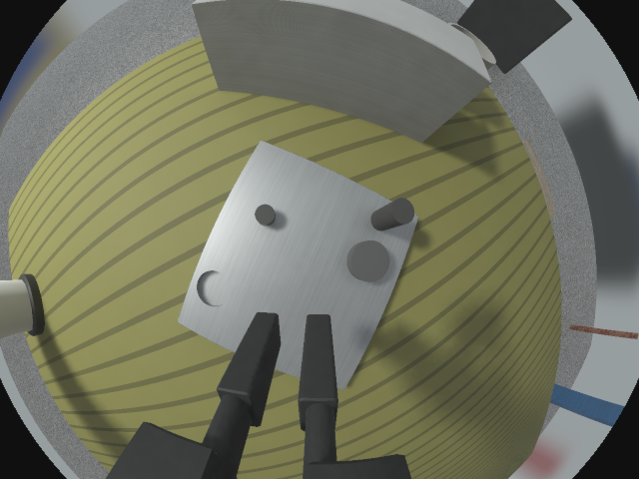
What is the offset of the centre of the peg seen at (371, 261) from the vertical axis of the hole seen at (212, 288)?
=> 11.3 centimetres.
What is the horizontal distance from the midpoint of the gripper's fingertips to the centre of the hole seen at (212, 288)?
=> 5.7 centimetres.
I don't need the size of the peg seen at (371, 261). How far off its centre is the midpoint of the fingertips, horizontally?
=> 6.0 centimetres.
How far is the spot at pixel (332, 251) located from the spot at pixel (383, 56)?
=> 14.2 centimetres.
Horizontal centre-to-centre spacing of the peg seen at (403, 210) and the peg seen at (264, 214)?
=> 8.5 centimetres.
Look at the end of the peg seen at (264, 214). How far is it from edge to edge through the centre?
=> 1.4 centimetres.
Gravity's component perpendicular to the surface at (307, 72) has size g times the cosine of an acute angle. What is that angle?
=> 90°.
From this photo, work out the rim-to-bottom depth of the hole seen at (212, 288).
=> 0.5 centimetres.
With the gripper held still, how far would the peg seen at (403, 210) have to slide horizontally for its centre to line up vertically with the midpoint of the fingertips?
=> 8.9 centimetres.
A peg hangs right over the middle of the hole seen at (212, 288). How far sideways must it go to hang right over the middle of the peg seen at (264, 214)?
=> 6.5 centimetres.
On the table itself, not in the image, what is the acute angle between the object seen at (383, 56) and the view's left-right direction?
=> 13°.
